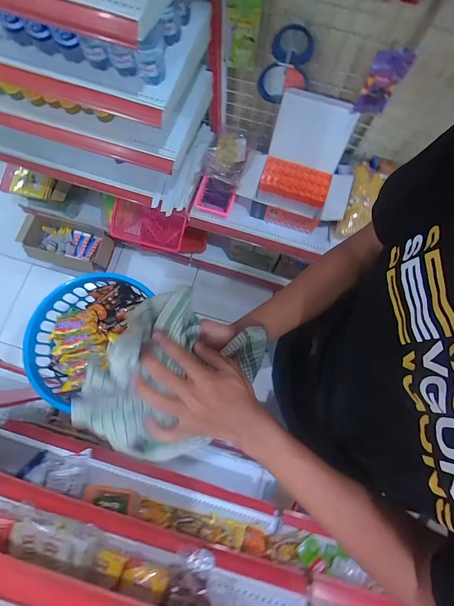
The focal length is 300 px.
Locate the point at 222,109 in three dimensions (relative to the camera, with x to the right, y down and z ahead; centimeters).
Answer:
(-1.5, -69.5, 106.4)

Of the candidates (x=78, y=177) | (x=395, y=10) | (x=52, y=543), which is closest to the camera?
(x=52, y=543)

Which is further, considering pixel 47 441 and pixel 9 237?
pixel 9 237

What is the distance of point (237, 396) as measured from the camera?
342 mm

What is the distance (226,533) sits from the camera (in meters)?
0.820

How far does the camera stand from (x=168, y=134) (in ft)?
2.753

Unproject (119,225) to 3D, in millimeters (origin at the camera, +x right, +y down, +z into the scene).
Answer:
(-473, -340, 1301)

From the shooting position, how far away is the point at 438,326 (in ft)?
0.775

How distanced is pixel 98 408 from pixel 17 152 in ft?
3.954

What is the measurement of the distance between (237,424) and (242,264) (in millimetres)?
1108

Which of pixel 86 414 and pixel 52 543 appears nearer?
pixel 86 414

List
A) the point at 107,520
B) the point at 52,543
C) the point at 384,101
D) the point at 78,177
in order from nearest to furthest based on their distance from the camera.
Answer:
the point at 52,543, the point at 107,520, the point at 384,101, the point at 78,177

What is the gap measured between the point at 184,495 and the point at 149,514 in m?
0.103

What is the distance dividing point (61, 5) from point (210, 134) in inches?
26.68

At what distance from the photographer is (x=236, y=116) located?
3.627 ft

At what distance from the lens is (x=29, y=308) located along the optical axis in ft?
4.863

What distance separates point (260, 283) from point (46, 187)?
3.474 ft

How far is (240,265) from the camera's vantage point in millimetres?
1399

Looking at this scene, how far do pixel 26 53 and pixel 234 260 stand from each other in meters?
0.944

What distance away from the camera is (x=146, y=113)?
2.202ft

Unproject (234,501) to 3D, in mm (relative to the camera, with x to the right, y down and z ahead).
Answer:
(23, 593, 889)

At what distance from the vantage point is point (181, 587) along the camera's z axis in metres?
0.535

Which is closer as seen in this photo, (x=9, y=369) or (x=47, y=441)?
(x=47, y=441)
